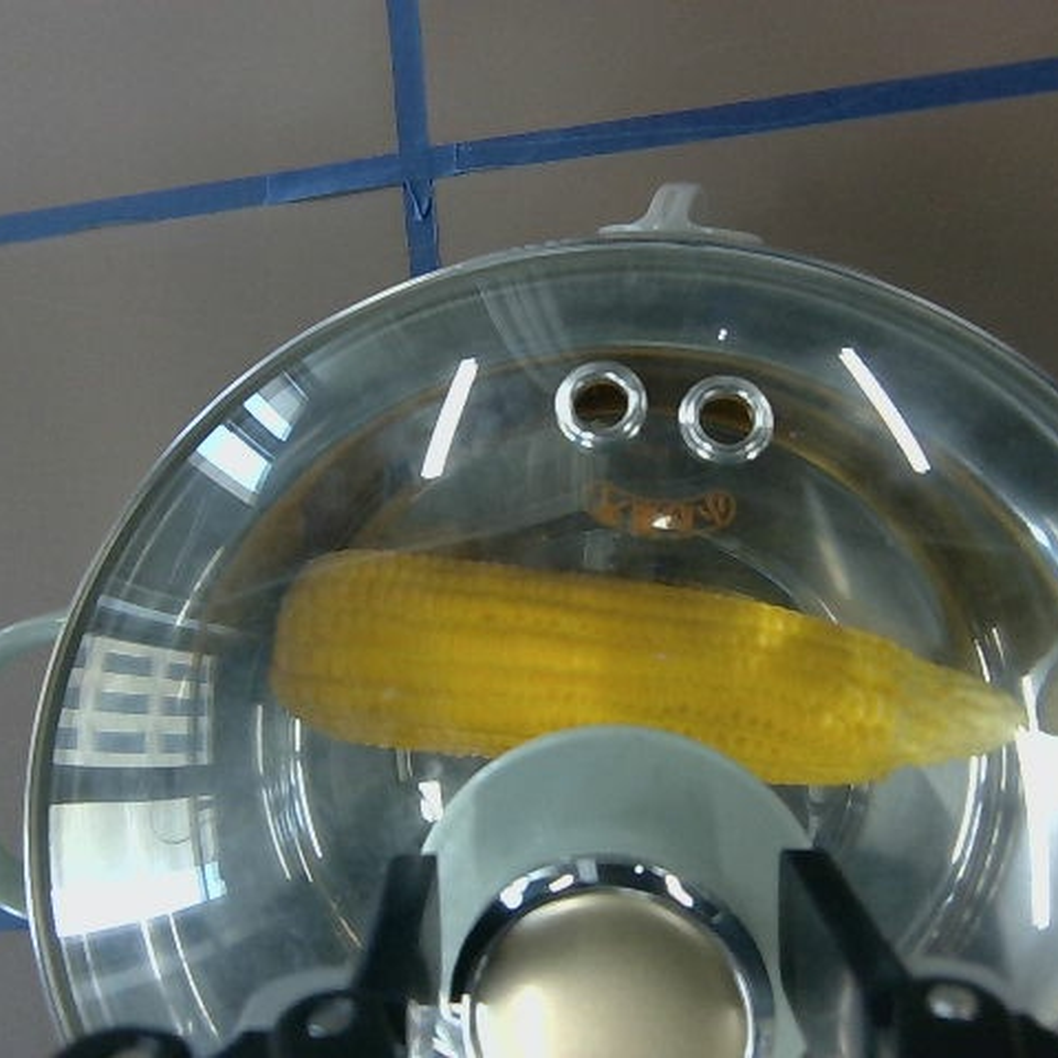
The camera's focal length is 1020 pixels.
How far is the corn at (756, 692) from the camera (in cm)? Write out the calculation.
True size ≈ 17.7 cm
Edge pixels: (275, 634), (1017, 724)
Apparent size = √((1017 − 275)² + (724 − 634)²) = 747 px
Distance from the camera = focal length × true size / apparent size = 1020 × 17.7 / 747 = 24.2 cm
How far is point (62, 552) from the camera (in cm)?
35.0
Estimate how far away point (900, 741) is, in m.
0.23
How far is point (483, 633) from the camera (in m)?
0.24
